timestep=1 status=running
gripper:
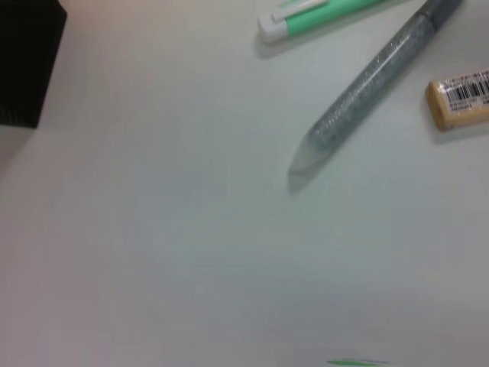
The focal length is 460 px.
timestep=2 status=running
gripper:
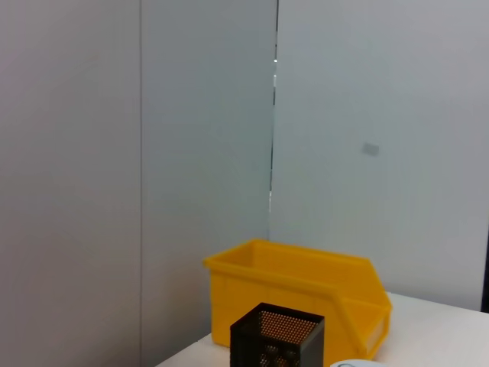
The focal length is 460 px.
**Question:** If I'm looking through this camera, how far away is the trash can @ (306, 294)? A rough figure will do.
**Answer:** Around 537 mm

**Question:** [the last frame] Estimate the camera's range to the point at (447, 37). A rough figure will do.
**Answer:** Around 778 mm

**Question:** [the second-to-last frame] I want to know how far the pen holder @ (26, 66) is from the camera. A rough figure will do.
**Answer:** Around 232 mm

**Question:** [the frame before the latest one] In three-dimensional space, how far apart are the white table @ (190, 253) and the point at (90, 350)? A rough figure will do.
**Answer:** Around 63 mm

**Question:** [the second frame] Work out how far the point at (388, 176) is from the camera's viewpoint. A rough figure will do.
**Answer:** Around 846 mm

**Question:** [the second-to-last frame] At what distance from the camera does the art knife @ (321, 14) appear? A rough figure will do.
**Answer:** Around 234 mm

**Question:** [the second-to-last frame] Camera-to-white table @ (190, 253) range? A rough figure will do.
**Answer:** Around 221 mm

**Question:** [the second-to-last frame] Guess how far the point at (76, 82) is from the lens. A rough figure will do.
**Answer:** Around 252 mm

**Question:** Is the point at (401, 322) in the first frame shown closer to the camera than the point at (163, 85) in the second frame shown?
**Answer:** Yep

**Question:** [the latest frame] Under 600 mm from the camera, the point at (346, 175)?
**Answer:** Nope

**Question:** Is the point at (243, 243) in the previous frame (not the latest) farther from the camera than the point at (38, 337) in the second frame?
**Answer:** Nope

